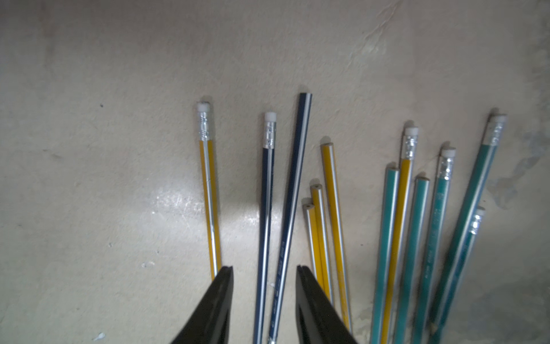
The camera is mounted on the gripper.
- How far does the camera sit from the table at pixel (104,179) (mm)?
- 106 millimetres
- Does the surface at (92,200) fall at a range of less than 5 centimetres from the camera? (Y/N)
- N
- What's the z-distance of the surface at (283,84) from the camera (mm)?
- 105 millimetres
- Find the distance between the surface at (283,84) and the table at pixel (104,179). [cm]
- 11.0 centimetres
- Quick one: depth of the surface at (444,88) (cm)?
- 11.6 centimetres
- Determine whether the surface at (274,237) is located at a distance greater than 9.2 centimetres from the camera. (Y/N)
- Y
